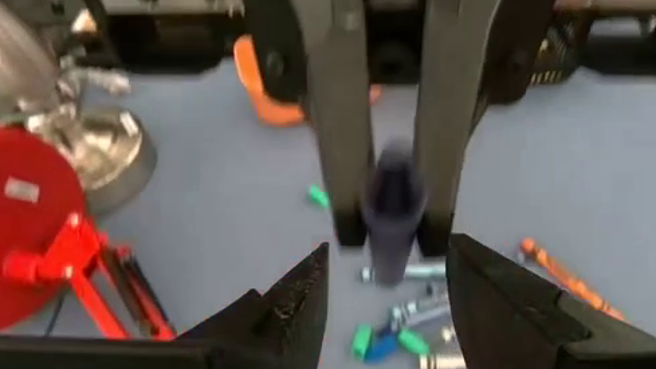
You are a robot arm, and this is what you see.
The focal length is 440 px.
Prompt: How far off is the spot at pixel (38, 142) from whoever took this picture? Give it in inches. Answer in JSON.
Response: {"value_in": 12.5}

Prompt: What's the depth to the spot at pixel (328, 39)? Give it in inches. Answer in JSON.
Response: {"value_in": 3.4}

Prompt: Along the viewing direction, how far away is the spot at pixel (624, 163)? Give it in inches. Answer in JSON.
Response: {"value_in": 15.6}

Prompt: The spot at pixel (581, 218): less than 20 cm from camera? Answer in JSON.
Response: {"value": false}

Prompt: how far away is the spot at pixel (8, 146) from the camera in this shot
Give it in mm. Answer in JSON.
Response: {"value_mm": 295}

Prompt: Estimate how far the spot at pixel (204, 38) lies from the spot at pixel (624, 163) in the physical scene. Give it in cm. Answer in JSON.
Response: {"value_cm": 40.4}

